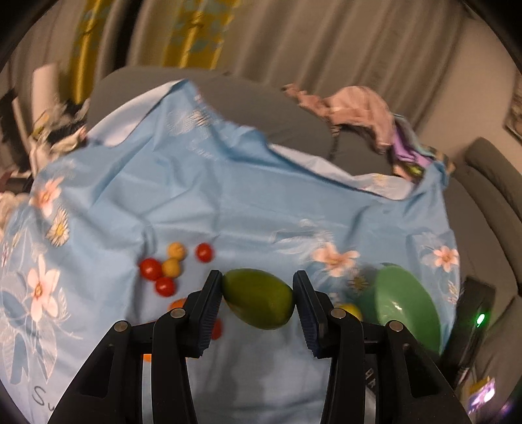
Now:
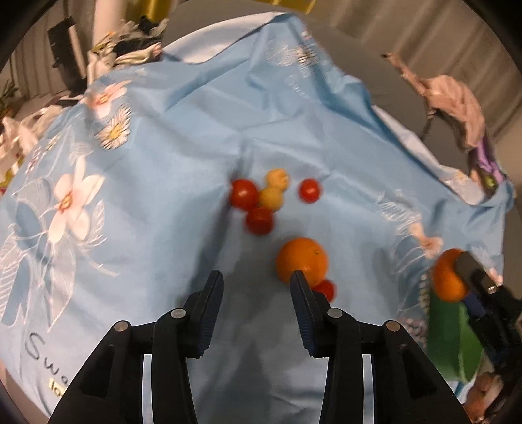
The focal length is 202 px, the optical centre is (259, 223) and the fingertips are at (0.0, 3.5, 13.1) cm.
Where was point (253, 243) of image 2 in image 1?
[165, 303]
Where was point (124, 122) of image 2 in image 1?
[64, 222]
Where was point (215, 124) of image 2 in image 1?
[124, 217]
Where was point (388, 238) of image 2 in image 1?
[290, 269]
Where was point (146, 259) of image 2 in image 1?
[98, 325]
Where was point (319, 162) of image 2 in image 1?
[208, 227]
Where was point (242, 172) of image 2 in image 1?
[149, 252]
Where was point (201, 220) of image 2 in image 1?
[124, 295]
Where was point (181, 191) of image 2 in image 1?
[108, 277]
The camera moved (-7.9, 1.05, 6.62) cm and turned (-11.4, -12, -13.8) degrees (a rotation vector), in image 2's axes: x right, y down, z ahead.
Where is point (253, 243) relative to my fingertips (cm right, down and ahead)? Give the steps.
In image 1: (165, 303)
Lens distortion: too large to triangulate
Depth by eye ≈ 18.7 cm
Right of the camera = (x - centre x) × depth / focal length = (253 - 259) × 18.7 / 202 = -0.6 cm
Down from the camera = (y - centre y) × depth / focal length = (243 - 223) × 18.7 / 202 = 1.9 cm
From the fingertips = (right, down, depth) - fingertips = (-0.6, 1.9, 18.7) - (0.0, 3.5, 13.1) = (-0.6, -1.6, 5.6) cm
Would closing now pinch that exact spot? no
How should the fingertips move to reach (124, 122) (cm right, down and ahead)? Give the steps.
In image 1: (64, 222)
Lens distortion: too large to triangulate
Depth by eye ≈ 18.5 cm
Right of the camera ≈ -16.7 cm
Down from the camera ≈ -12.4 cm
From the fingertips = (right, down, depth) - fingertips = (-16.7, -12.4, 18.5) - (0.0, 3.5, 13.1) = (-16.7, -15.9, 5.4) cm
Would closing now pinch that exact spot? no
